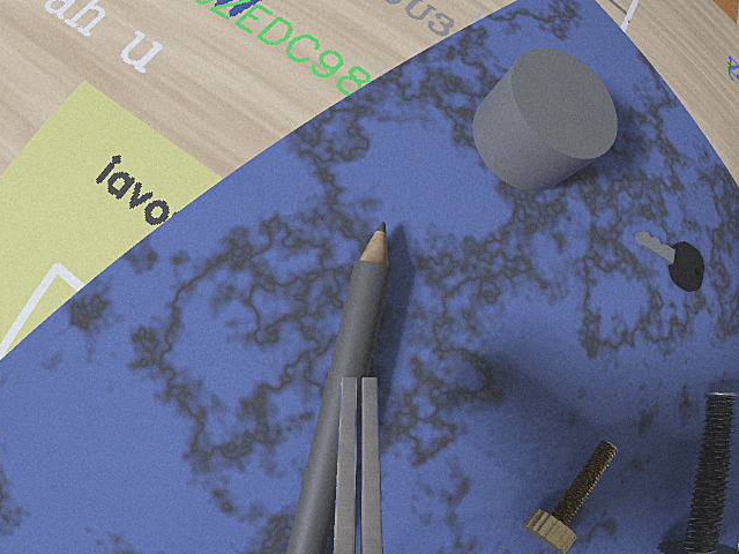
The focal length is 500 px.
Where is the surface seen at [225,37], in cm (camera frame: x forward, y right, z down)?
(16.9, -5.4, -9.1)

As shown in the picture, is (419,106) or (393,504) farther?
(419,106)

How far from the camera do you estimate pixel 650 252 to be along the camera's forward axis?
192mm

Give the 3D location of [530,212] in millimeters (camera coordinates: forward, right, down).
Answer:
(182, 61, -24)

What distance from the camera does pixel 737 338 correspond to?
0.198 m

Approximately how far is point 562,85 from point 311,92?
9.0cm

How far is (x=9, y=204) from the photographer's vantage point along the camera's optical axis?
0.141 meters

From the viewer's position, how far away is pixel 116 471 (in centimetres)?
13.4

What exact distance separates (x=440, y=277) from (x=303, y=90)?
8.3 cm

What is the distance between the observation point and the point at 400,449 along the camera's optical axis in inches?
6.10

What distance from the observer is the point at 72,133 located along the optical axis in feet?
0.492

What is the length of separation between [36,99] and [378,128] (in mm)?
130

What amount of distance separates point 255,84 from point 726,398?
8.67 inches

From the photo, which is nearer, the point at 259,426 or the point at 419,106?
the point at 259,426

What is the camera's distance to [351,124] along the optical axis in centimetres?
17.2

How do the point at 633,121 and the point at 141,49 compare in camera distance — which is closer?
the point at 141,49

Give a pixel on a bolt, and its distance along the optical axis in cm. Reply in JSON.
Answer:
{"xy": [572, 500], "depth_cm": 15.1}

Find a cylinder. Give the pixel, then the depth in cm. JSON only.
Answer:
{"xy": [544, 120], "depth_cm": 15.1}

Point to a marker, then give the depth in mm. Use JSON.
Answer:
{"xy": [343, 364], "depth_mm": 145}

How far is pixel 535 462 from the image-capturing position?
0.164m
